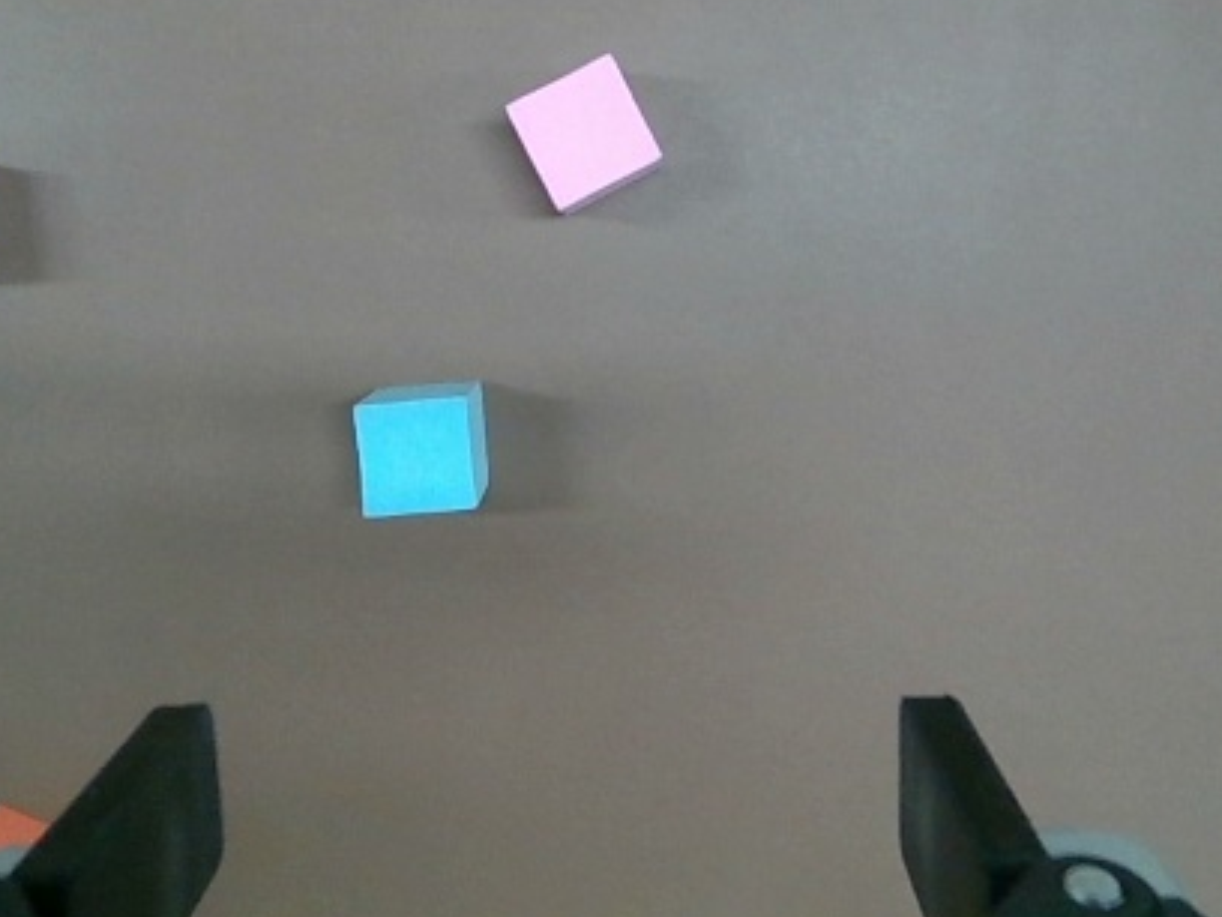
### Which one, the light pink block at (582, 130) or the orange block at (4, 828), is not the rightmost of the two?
the orange block

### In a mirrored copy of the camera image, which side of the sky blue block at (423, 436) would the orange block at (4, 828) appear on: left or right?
right

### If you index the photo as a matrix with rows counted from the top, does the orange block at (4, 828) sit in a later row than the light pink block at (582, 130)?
yes

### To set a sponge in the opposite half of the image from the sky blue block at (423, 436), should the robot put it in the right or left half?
right

